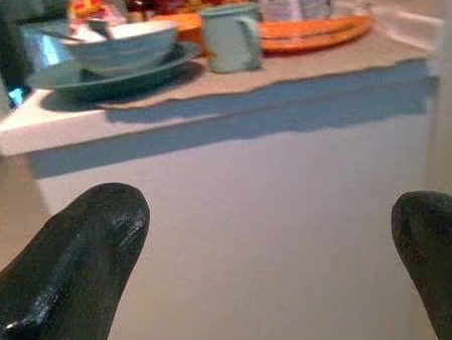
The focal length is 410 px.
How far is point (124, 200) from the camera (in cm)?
9.0
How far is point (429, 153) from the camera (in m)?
0.633
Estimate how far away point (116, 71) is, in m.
0.535
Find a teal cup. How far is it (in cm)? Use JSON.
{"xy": [231, 37], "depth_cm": 54.6}
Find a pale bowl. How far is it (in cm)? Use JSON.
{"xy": [125, 43], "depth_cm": 51.1}
